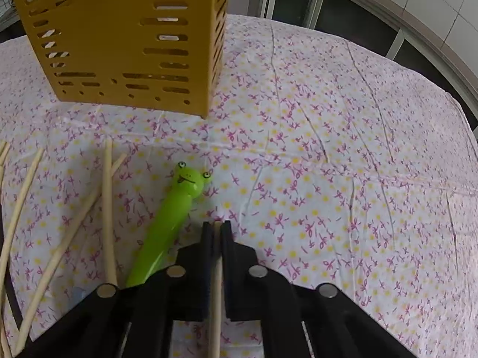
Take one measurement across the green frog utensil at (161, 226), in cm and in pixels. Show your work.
Actual size: about 1.6 cm
Edge pixels: (151, 222), (178, 234)
Size in pixels = sqrt((178 - 151)^2 + (234 - 222)^2) = 30 px
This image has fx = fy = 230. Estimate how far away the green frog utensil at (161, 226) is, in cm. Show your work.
Depth = focal length * actual size / size in pixels = 230 * 1.6 / 30 = 12.3 cm
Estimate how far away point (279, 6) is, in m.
0.887
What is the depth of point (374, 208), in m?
0.135
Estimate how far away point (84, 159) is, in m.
0.143
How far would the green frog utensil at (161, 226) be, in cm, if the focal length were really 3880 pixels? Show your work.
Depth = focal length * actual size / size in pixels = 3880 * 1.6 / 30 = 206.9 cm
